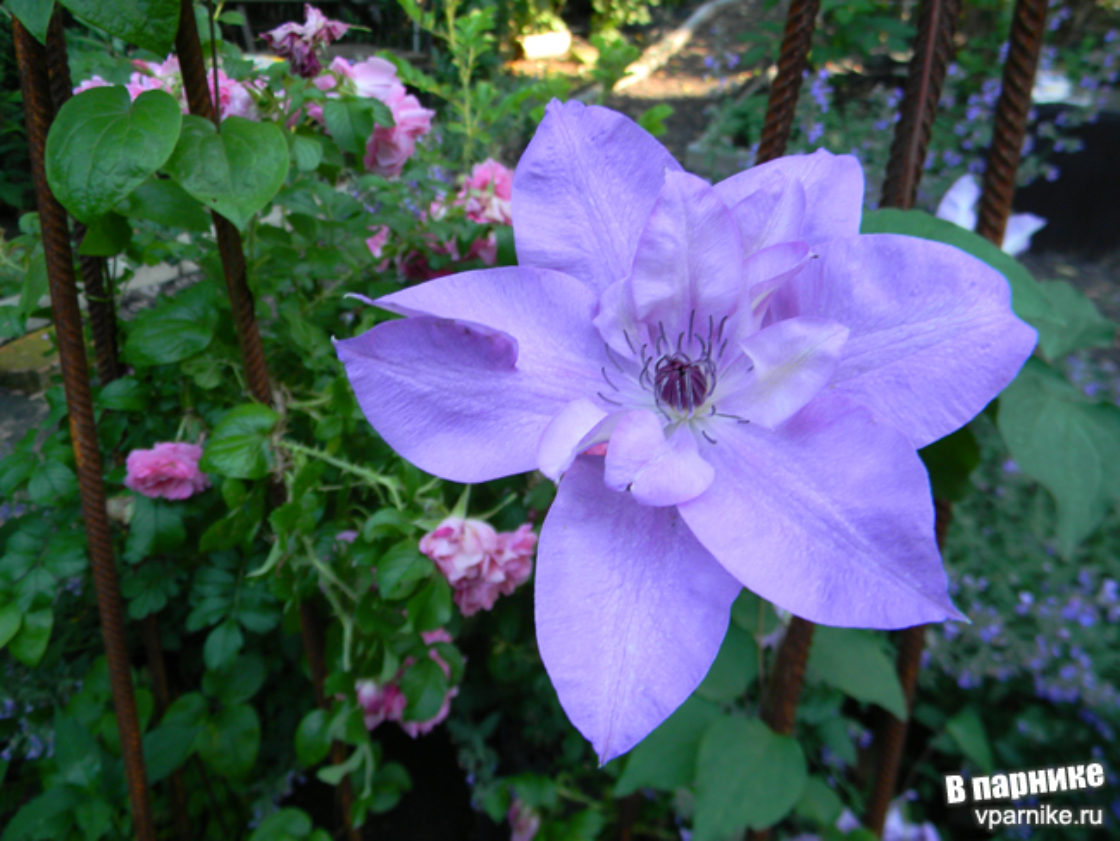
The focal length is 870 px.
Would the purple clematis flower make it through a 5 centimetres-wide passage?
Nope
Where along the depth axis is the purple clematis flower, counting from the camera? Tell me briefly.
Close to 17.9 centimetres.
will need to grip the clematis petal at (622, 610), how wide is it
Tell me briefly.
Just about 3.7 centimetres.
